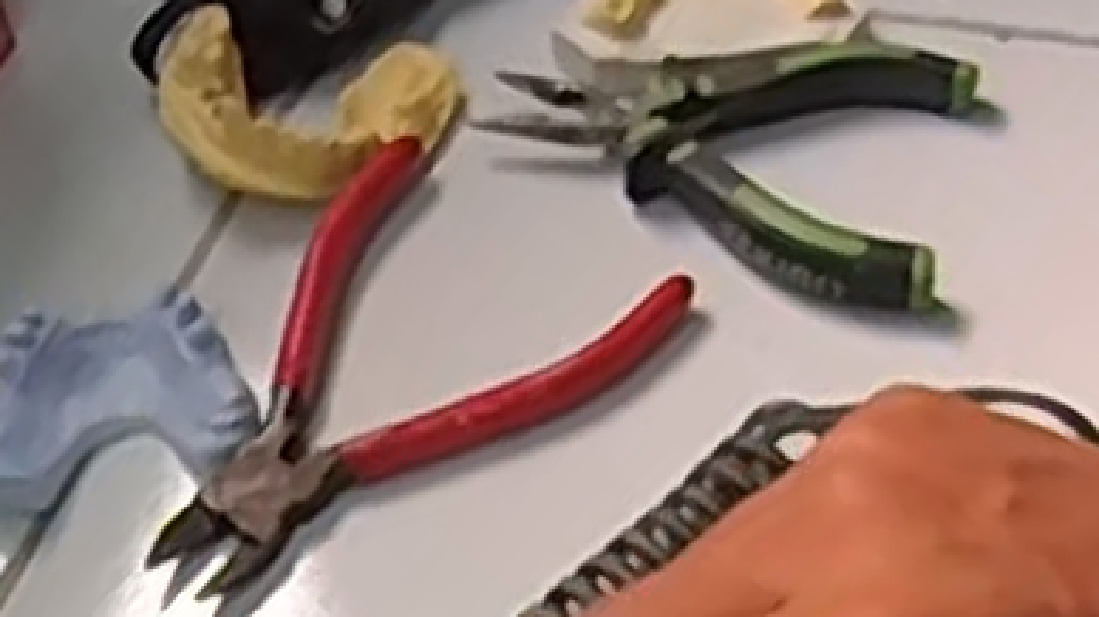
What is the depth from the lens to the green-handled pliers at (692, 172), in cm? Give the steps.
Edge pixels: (472, 121), (992, 109)
Physical size across the view ≈ 12.4 cm
Size in pixels = √((992 − 472)² + (121 − 109)²) = 520 px
Focal length ≈ 1970 px
Distance = focal length × physical size / size in pixels = 1970 × 12.4 / 520 = 47.0 cm
